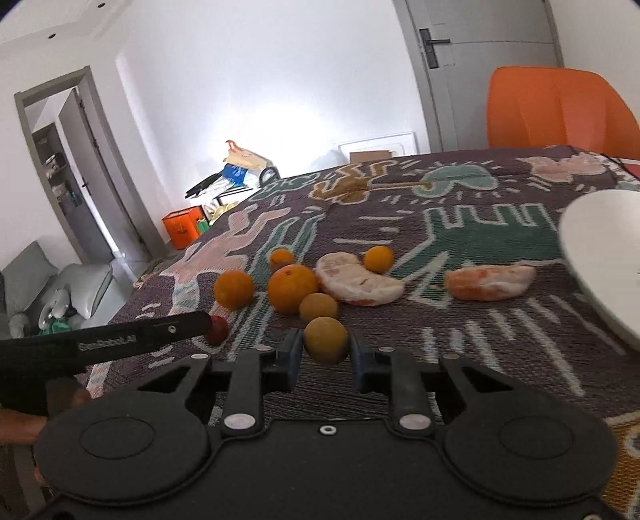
1. Which one is closer up, pixel 312,145 or pixel 116,305?
Pixel 116,305, by the look of it.
2. Estimate how far from the lens pixel 573,197 is.
Looks like 0.26 m.
3. is pixel 555,239 further away than 0.11 m from cam
Yes
4. I want to know how far pixel 259,143 is from pixel 116,305.
It's about 1.37 m.
5. What's the camera's distance to pixel 333,79?
Maybe 1.48 m.
6. Can you tell how far pixel 287,57 is from the camera?
Estimated at 1.46 m.
